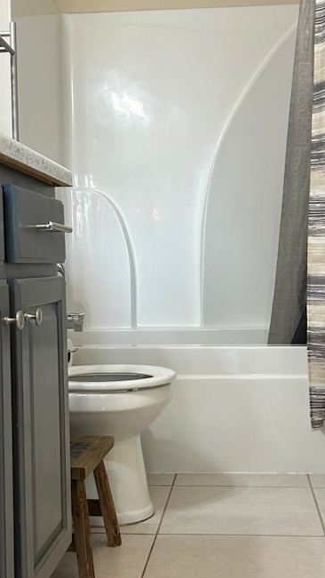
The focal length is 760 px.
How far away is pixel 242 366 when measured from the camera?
2494mm

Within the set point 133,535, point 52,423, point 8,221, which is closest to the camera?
point 8,221

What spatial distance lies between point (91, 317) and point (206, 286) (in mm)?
531

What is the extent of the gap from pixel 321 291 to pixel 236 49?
1.48 metres

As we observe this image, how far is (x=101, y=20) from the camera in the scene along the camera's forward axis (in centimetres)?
341

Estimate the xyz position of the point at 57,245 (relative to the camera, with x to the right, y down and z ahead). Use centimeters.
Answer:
(-20, -8, 150)

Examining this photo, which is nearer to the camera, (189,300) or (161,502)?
(161,502)

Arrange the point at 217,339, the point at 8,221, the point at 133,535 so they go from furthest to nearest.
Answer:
the point at 217,339
the point at 133,535
the point at 8,221

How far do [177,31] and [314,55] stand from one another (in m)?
1.16

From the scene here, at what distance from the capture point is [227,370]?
2503 millimetres

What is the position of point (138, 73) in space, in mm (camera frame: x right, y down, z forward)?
(-103, -955, 3400)

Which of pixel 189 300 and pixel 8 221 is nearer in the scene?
pixel 8 221

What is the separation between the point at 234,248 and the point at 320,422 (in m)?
1.17

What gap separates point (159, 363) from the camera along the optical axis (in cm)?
254

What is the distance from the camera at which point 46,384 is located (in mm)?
1377

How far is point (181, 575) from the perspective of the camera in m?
1.67

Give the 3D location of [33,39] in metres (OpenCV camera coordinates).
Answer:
(-0.50, -0.96, 2.98)

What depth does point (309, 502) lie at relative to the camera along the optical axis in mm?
2148

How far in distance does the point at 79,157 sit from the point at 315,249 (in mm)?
1489

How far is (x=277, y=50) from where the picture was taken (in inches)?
129

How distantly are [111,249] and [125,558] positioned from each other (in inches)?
70.7

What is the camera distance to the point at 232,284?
3307 mm
